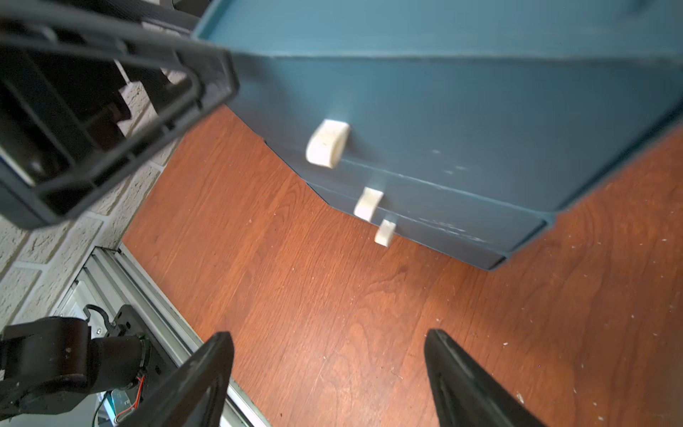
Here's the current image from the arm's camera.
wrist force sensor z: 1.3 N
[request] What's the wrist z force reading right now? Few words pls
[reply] 1.3 N
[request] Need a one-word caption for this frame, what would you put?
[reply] Drawers
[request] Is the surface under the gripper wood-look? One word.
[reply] Yes
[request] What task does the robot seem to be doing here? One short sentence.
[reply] It seems to be reaching toward a blue drawer unit, probably to open or close a drawer.
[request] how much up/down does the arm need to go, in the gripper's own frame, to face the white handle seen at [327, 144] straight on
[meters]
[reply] Up 0.068 meters
